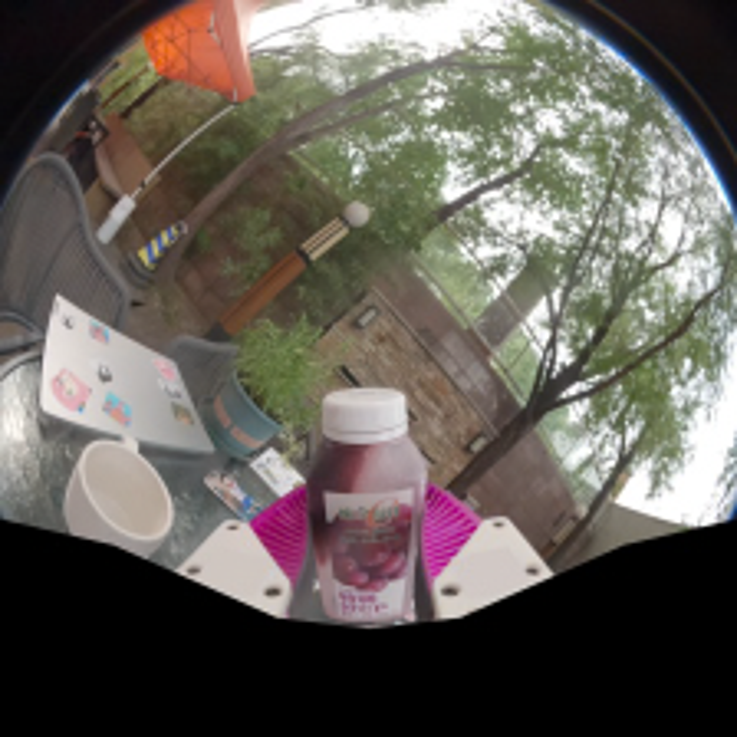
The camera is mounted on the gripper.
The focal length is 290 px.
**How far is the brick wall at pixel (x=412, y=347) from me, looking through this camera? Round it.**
331 centimetres

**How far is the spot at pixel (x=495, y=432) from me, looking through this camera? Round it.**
360 centimetres

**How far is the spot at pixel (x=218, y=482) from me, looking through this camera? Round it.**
39 centimetres

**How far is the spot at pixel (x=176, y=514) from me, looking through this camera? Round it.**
25 centimetres

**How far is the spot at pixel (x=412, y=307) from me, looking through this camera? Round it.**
325 centimetres

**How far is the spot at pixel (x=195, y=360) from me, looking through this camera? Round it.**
76 centimetres

